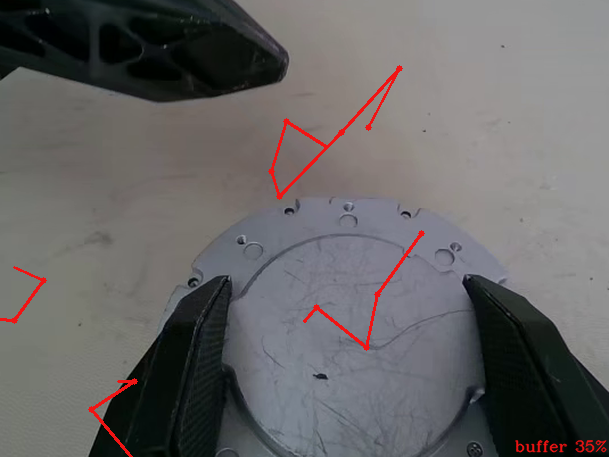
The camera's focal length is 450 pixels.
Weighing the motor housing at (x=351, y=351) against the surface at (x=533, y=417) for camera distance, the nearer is the surface at (x=533, y=417).
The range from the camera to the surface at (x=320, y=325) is 9.7 centimeters.
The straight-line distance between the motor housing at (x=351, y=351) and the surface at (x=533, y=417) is 3.5 centimeters.
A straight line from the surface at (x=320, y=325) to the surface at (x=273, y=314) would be 1.1 centimeters long.
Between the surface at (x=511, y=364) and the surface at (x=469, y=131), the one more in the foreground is the surface at (x=511, y=364).
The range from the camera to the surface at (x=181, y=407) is 6.7 centimeters.
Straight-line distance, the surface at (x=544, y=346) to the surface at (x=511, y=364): 0.7 centimeters.
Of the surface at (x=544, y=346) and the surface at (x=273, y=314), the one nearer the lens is the surface at (x=544, y=346).
